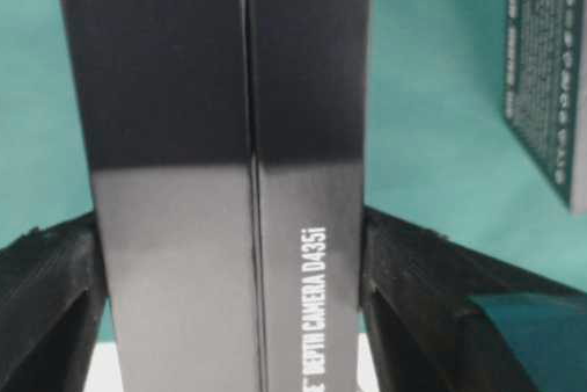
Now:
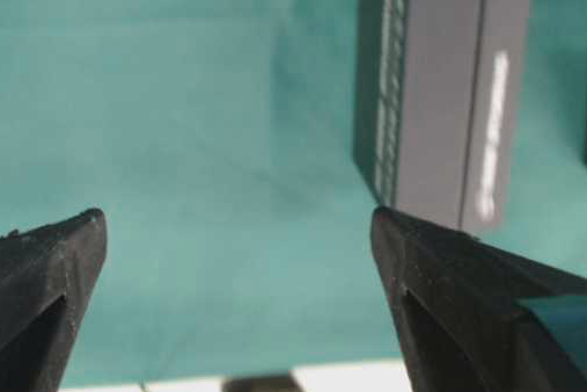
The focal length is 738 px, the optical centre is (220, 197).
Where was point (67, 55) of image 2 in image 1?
out of view
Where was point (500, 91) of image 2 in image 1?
hidden
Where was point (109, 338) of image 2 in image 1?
out of view
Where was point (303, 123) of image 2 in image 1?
hidden
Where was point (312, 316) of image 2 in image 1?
hidden
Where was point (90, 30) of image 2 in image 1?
out of view
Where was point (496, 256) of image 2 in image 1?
on the gripper
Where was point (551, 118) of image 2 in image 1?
[459, 64]
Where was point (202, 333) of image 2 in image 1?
hidden
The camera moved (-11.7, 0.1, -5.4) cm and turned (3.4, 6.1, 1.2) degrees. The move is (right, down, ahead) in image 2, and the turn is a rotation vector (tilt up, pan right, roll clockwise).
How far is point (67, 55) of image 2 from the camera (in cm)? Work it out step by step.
In image 1: out of view, so can't triangulate
Depth by eye: about 38.7 cm
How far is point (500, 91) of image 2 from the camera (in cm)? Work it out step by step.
In image 1: hidden, so can't triangulate
Depth by eye: about 32.3 cm
